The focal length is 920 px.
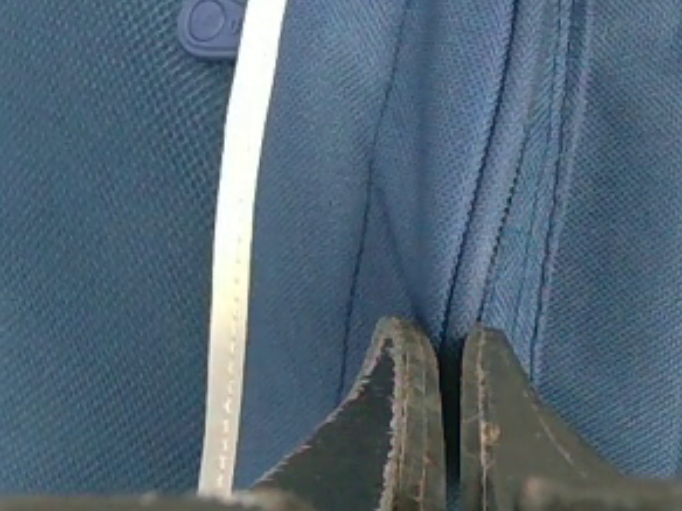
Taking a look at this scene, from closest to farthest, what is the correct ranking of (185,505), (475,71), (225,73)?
(185,505)
(475,71)
(225,73)

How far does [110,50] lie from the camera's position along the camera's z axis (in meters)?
0.162

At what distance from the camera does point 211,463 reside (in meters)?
0.160

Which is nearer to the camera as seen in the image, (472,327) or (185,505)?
(185,505)

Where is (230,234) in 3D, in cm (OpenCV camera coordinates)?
(-1.8, -0.3, 15.3)

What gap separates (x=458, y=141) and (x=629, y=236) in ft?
0.114

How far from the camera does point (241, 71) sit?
150mm

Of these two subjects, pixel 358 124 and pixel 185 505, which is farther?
pixel 358 124

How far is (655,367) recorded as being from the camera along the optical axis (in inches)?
5.61

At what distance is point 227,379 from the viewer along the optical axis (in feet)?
0.510

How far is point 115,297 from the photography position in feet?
0.540

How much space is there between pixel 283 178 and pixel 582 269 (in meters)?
0.050

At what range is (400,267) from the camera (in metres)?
0.139

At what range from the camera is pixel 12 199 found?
0.170m

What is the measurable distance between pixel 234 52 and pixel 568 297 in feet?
0.222

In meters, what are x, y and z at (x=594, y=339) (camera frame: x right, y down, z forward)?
(0.041, 0.014, 0.146)

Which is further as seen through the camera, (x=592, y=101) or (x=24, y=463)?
(x=24, y=463)

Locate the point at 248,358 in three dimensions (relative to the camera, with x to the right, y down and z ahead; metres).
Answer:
(-0.015, 0.017, 0.154)

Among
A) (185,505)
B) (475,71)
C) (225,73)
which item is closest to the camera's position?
(185,505)

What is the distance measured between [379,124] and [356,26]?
0.052ft

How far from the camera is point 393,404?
0.106m

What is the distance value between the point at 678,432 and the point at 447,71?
0.068 meters
